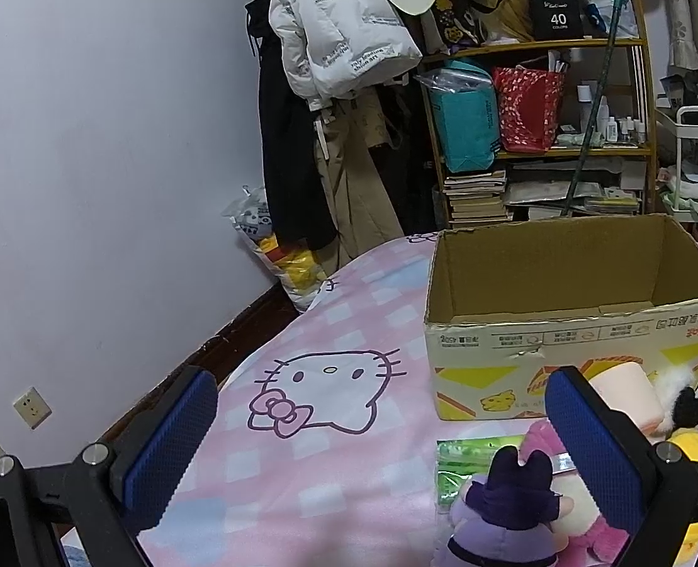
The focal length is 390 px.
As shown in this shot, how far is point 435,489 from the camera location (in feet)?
0.85

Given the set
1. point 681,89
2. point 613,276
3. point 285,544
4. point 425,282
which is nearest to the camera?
point 285,544

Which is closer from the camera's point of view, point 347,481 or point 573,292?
point 347,481

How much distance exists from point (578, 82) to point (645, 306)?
105.8 cm

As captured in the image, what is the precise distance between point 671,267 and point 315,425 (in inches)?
15.08

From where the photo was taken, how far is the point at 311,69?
2.804 feet

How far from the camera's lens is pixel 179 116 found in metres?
1.02

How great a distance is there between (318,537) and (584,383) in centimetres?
24.3

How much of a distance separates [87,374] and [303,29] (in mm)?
1053

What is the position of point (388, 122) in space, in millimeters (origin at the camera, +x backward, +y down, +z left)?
(-1180, -521, -121)

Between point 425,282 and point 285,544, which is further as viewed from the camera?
point 425,282

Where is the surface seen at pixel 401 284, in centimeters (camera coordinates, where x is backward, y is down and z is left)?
(-53.9, 0.2, -7.3)

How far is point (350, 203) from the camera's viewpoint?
1.21 m

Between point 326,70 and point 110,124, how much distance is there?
61.3cm

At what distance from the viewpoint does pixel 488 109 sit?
959 mm

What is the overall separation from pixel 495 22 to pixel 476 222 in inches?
24.84

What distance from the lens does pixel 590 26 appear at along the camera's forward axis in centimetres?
75.3

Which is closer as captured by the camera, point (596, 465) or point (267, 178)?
point (596, 465)

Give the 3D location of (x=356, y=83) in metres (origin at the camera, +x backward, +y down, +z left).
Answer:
(-0.814, -0.460, -0.011)

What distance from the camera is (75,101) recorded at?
29.83 inches

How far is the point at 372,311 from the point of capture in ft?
1.65

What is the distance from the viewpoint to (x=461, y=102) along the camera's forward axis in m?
0.95

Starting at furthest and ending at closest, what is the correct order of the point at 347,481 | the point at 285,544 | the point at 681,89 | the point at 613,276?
1. the point at 681,89
2. the point at 613,276
3. the point at 347,481
4. the point at 285,544
